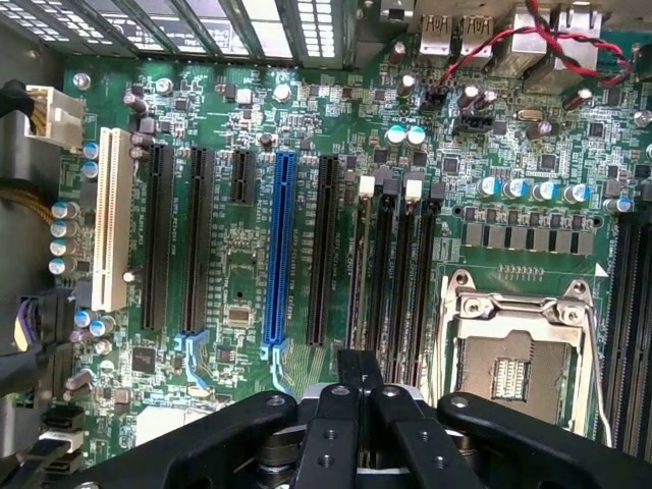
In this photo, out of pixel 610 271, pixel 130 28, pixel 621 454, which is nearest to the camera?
pixel 621 454

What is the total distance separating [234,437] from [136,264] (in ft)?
0.453

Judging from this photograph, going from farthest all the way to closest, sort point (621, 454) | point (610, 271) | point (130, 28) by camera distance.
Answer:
point (610, 271) > point (130, 28) > point (621, 454)

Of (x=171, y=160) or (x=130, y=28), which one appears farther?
(x=171, y=160)

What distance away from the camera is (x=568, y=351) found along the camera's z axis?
191 mm

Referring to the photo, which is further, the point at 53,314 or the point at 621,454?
the point at 53,314

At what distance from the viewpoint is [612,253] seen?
0.625 feet

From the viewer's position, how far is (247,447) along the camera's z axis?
0.095 meters

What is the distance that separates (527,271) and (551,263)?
0.040 feet

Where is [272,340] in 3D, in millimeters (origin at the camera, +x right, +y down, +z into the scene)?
(-25, 43, 189)

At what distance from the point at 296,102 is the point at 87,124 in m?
0.106

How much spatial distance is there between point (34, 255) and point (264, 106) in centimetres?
13.4

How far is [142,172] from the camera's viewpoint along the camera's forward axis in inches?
7.78

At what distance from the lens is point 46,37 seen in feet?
0.594

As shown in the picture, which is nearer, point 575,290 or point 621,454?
point 621,454

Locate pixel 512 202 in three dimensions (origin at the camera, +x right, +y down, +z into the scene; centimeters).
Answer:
(9.0, -2.2, 19.1)

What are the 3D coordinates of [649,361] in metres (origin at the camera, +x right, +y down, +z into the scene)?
(0.156, 0.054, 0.191)

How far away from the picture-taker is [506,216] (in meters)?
0.192

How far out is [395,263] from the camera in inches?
7.58

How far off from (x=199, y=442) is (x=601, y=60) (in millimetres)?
223

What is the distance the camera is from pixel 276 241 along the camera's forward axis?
18.8 cm

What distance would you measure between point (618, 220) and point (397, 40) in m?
0.136

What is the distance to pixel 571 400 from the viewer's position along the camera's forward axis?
0.193 meters
